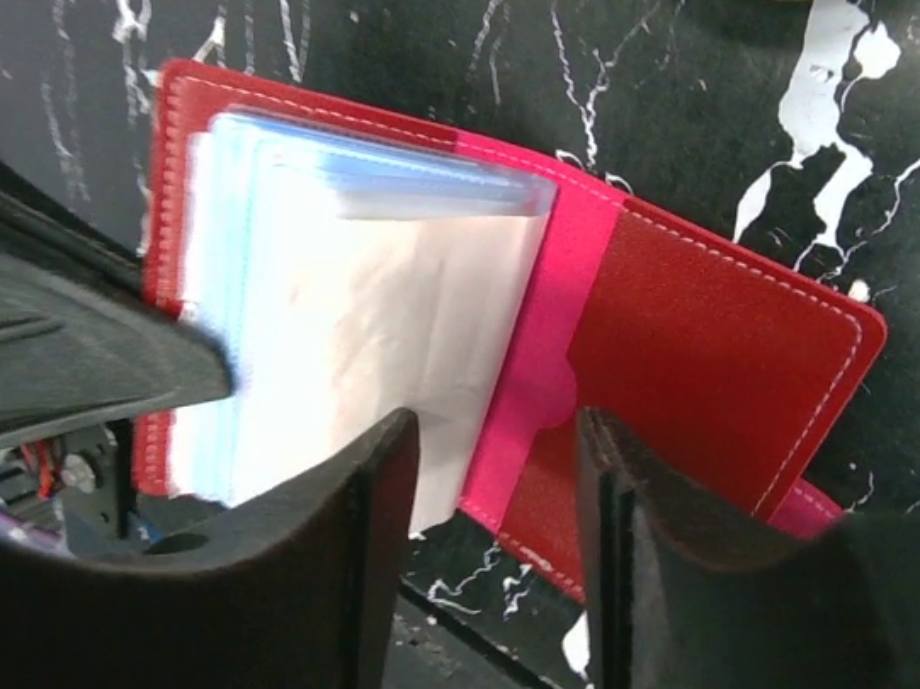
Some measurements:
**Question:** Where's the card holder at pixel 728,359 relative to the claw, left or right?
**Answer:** right

